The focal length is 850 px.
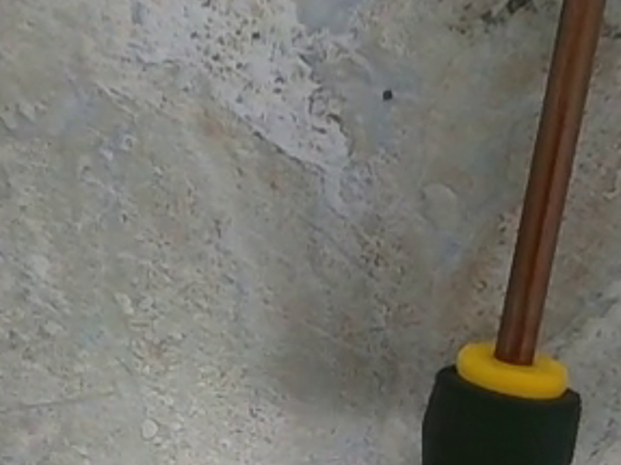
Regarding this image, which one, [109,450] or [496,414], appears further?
[109,450]

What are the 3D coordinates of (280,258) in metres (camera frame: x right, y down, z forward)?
(-0.004, 0.004, 0.118)

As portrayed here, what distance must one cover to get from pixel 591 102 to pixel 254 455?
0.223 feet

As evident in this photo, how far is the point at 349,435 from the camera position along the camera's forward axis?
4.74 inches

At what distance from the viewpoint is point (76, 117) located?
0.397ft

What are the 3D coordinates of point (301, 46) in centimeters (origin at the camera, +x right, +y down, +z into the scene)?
(-0.1, -2.4, 11.4)

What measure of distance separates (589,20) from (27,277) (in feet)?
0.279

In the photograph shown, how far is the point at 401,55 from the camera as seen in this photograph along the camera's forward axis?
112 mm

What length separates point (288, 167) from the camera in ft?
0.382

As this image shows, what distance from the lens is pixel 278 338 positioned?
12.0cm

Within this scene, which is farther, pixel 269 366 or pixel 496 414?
pixel 269 366

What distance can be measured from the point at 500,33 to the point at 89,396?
3.08 inches

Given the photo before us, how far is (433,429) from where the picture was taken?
10.4 cm

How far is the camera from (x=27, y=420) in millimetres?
129

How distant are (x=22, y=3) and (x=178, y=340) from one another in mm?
52

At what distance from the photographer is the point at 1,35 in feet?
0.398
